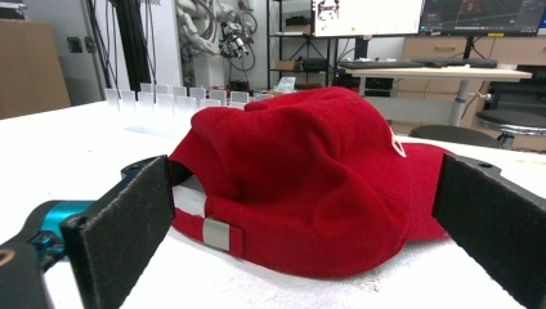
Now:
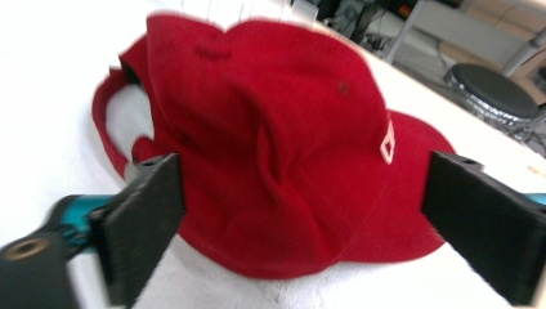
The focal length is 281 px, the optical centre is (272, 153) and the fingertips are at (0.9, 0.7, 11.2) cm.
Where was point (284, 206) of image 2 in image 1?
[352, 177]
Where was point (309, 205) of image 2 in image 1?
[366, 183]
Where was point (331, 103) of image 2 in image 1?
[349, 106]
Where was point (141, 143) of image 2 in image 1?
[210, 200]
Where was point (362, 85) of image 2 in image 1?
[361, 100]
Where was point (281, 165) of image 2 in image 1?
[335, 149]
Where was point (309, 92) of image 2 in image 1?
[332, 103]
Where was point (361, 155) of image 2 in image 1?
[381, 152]
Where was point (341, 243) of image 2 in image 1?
[405, 213]
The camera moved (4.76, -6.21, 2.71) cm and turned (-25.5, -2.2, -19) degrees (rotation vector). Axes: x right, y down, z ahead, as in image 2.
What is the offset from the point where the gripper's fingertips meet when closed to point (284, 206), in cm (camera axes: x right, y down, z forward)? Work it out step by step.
Same point in image 1: (352, 177)
Lens distortion: small
Without the rotation = (352, 177) rotated by (25.5, 2.2, 19) degrees = (376, 79)
Disparity in y = 79 - 206 = -127 px
Pixels from centre = 79 - 153 = -74 px
Depth = (focal length * move down - pixels from centre * move ahead) / disparity = (281 * (-6.21) - (-74) * 2.71) / (-127) = (-1745.01 - (-200.54)) / (-127) = -1544.47 / (-127) = 12.2 cm
Right of the camera = (x - centre x) * depth / focal length = (284 - 272) * 12.2 / 281 = 0.5 cm
Down from the camera = (y - centre y) * depth / focal length = (206 - 153) * 12.2 / 281 = 2.3 cm
Offset = (right, down, depth) - fingertips = (0.5, 2.3, 12.2) - (0.9, 0.7, 11.2) = (-0.4, 1.6, 1.0) cm
Would closing now pinch that exact spot? no
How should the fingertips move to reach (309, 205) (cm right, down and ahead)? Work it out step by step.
Same point in image 1: (366, 183)
Lens distortion: small
Without the rotation = (366, 183) rotated by (25.5, 2.2, 19) degrees = (387, 89)
Disparity in y = 89 - 205 = -116 px
Pixels from centre = 89 - 153 = -64 px
Depth = (focal length * move down - pixels from centre * move ahead) / disparity = (281 * (-6.21) - (-64) * 2.71) / (-116) = (-1745.01 - (-173.44)) / (-116) = -1571.57 / (-116) = 13.5 cm
Right of the camera = (x - centre x) * depth / focal length = (309 - 272) * 13.5 / 281 = 1.8 cm
Down from the camera = (y - centre y) * depth / focal length = (205 - 153) * 13.5 / 281 = 2.5 cm
Offset = (right, down, depth) - fingertips = (1.8, 2.5, 13.5) - (0.9, 0.7, 11.2) = (0.9, 1.8, 2.3) cm
Would closing now pinch that exact spot? no
